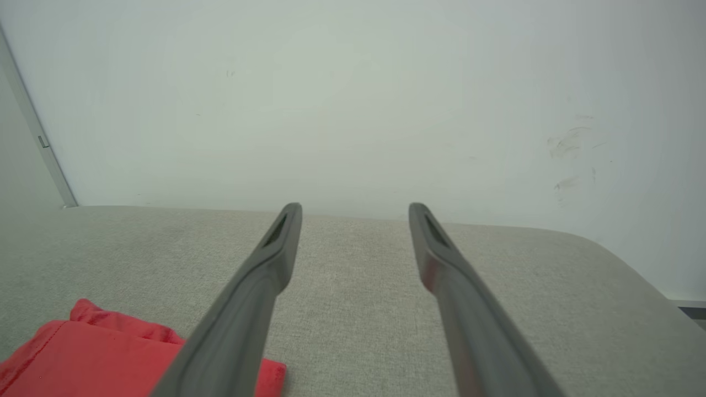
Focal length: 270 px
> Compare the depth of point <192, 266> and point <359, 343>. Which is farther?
point <192, 266>
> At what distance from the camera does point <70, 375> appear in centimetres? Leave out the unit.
19.0
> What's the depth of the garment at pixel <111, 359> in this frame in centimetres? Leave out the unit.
20.3
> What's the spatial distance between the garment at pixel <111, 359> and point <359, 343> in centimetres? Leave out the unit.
20.3
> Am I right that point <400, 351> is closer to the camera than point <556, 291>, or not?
Yes.
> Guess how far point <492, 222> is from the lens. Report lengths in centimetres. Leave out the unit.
64.3
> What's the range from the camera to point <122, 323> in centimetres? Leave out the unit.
23.9
